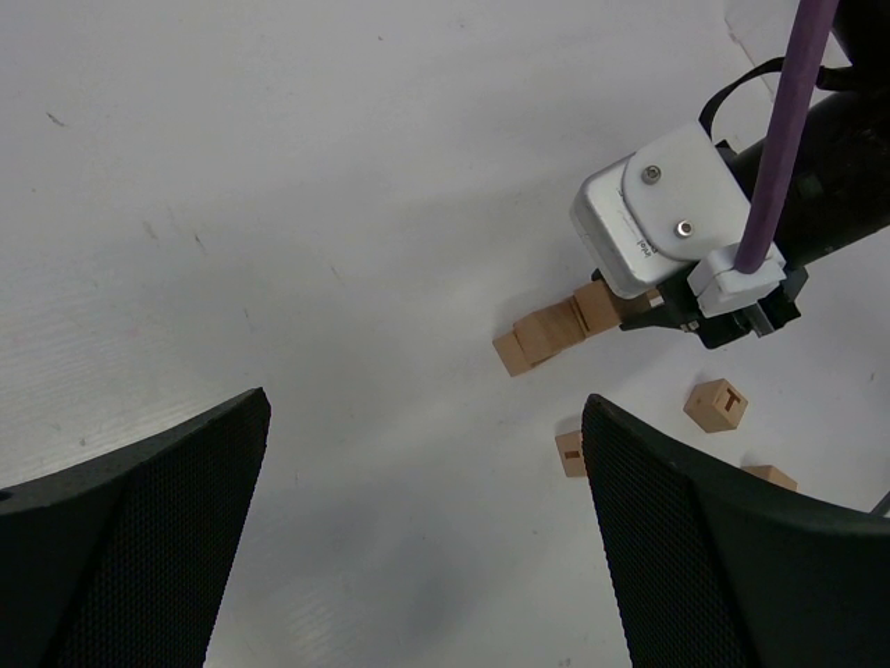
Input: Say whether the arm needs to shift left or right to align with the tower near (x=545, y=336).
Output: right
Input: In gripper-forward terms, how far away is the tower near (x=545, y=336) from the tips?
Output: about 139 millimeters
